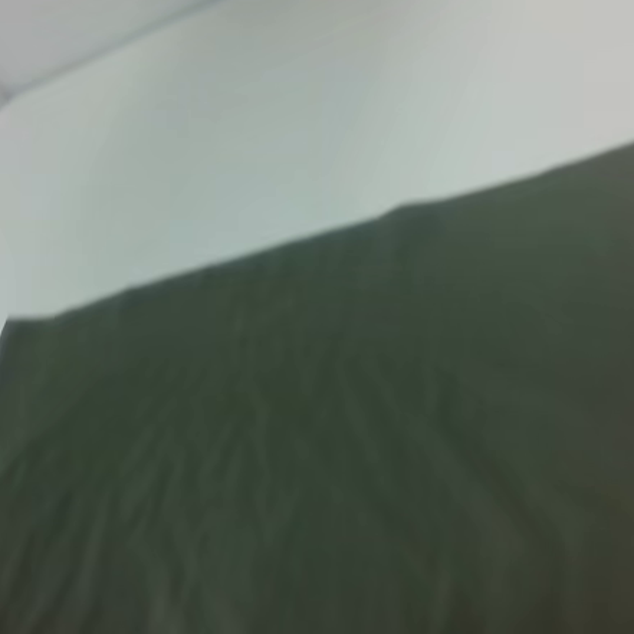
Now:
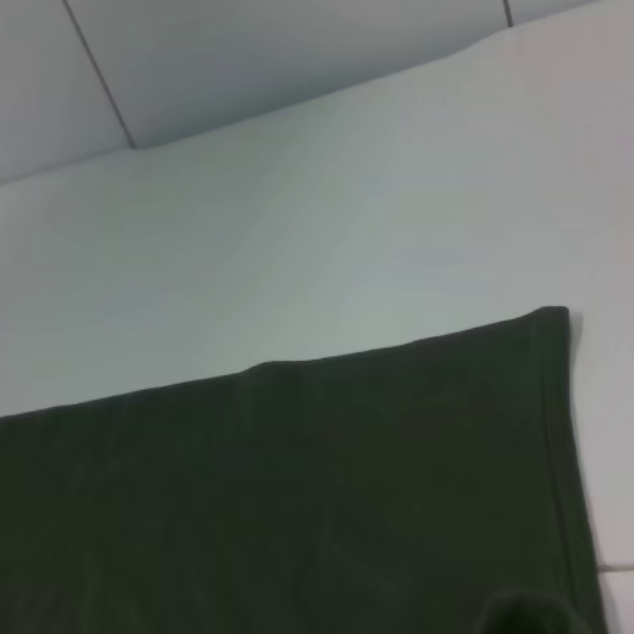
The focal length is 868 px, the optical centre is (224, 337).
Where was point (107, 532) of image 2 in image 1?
[270, 372]
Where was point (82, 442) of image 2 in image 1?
[238, 294]
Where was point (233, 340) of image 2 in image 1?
[368, 185]
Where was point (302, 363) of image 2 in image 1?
[437, 201]
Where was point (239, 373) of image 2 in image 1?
[377, 216]
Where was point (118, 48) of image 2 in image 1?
out of view
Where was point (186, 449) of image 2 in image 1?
[333, 293]
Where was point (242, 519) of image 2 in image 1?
[390, 353]
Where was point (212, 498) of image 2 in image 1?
[361, 336]
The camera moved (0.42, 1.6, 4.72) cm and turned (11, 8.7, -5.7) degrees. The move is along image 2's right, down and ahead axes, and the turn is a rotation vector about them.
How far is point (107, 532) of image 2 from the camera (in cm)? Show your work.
Same point in image 1: (270, 372)
Lens distortion: small
Without the rotation = (270, 372) rotated by (-11, -8.7, 5.7) degrees = (125, 541)
Disparity in x = 125 - 107 = 18 px
Pixels from centre = 125 - 224 = -99 px
Depth = (focal length × move right - pixels from centre × move ahead) / disparity = (868 × 0.42 - (-99) × 4.72) / 18 = (364.56 - (-467.28)) / 18 = 831.84 / 18 = 46.2 cm
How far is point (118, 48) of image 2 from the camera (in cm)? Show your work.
Same point in image 1: out of view, so can't triangulate
Depth ≈ 86.3 cm
